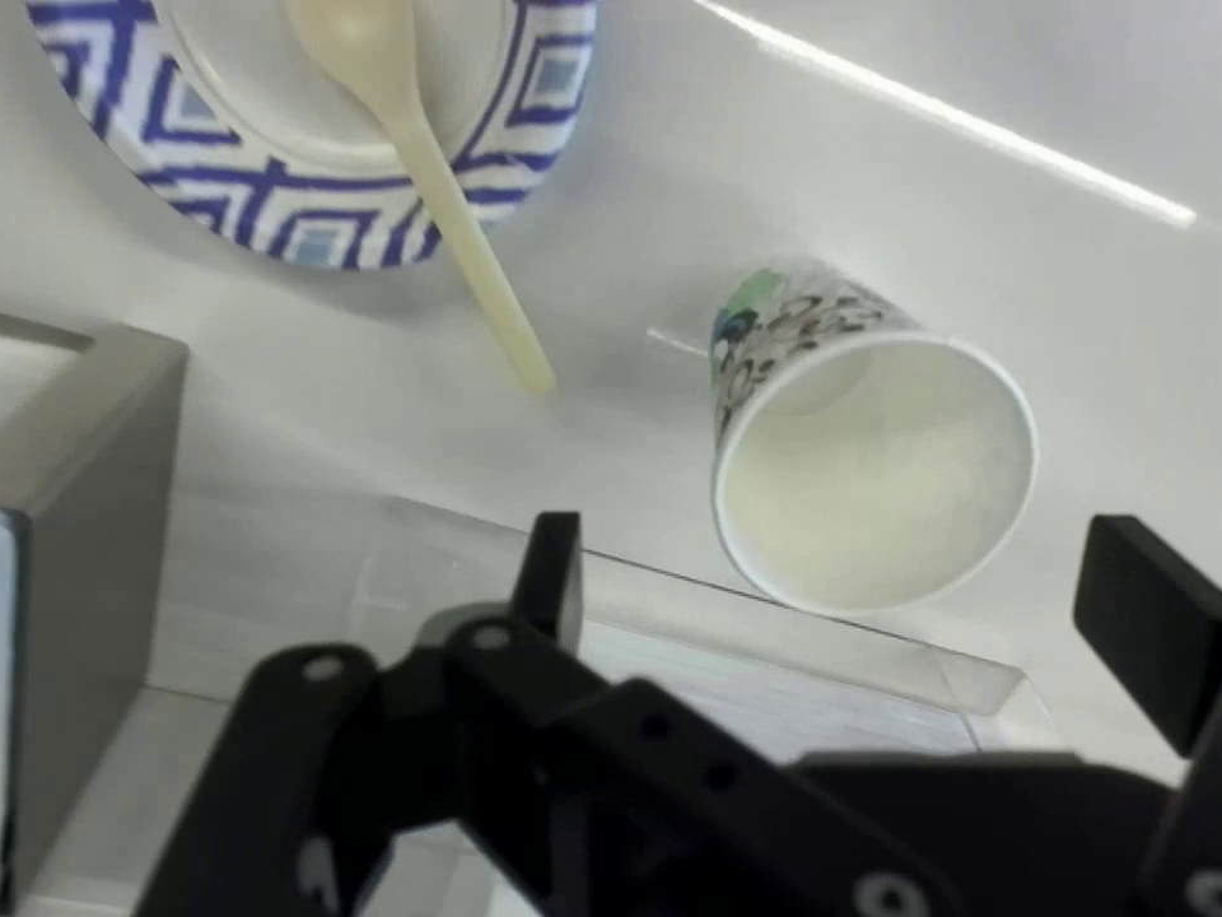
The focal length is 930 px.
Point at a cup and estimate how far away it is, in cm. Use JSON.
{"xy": [876, 431], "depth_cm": 30.9}
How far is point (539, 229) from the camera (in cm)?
32.1
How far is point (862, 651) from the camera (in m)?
0.422
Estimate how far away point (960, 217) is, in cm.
32.8
